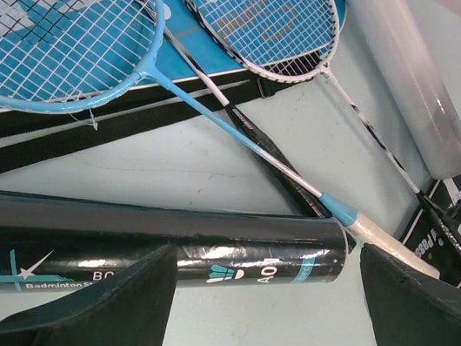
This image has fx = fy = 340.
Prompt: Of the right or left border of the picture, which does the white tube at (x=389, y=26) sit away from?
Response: left

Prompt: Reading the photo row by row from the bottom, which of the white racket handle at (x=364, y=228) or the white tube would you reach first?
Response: the white racket handle

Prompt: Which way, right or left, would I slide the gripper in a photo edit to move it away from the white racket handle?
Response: left

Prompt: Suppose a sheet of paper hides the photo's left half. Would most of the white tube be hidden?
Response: no

